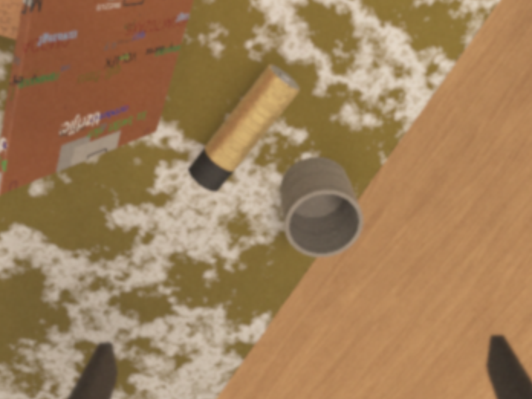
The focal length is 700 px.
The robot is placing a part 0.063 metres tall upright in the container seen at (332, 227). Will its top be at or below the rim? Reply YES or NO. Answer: NO.
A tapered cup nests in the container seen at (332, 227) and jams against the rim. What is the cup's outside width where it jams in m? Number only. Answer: 0.034
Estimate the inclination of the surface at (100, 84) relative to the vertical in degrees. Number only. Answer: 30
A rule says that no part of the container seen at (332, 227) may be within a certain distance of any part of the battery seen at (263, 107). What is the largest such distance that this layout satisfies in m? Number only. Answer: 0.025
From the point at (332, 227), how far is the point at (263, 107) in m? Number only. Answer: 0.076
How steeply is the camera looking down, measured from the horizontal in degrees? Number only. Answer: 60
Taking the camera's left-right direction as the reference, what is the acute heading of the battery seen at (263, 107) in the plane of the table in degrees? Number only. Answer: 53
